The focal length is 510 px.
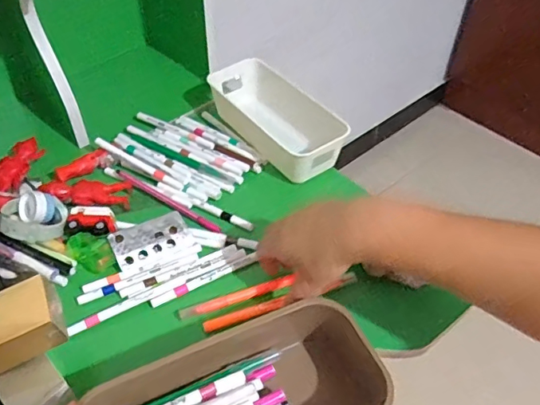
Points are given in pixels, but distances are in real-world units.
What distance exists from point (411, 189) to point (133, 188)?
3.825 ft

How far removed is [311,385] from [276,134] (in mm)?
348

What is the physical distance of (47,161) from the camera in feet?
2.570

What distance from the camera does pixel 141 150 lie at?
0.665 meters

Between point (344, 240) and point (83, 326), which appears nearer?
point (344, 240)

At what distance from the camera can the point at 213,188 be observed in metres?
0.631

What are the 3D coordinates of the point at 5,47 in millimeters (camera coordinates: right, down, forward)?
(-386, -226, 706)

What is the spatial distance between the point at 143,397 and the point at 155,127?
381 mm

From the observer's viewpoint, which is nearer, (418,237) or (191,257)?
(418,237)

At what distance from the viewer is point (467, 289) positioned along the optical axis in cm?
39.6

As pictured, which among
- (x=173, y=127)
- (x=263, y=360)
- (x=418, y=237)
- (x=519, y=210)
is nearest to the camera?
(x=418, y=237)

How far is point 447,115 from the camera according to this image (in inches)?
59.20

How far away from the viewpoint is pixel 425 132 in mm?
1559

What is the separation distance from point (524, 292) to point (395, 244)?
3.56 inches

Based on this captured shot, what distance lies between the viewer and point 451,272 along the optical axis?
39.7cm

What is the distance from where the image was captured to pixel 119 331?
0.507 metres

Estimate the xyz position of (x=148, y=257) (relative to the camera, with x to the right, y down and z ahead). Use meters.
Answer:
(-0.134, 0.060, 0.555)

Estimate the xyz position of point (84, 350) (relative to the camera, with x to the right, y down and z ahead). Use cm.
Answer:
(-18.1, 14.5, 48.9)

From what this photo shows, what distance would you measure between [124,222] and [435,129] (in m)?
1.157

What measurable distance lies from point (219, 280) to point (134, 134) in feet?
0.865

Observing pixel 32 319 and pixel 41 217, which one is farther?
pixel 41 217

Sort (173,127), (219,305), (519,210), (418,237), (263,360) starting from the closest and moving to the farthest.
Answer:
(418,237) < (263,360) < (219,305) < (173,127) < (519,210)

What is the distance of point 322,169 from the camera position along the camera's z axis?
0.644 m
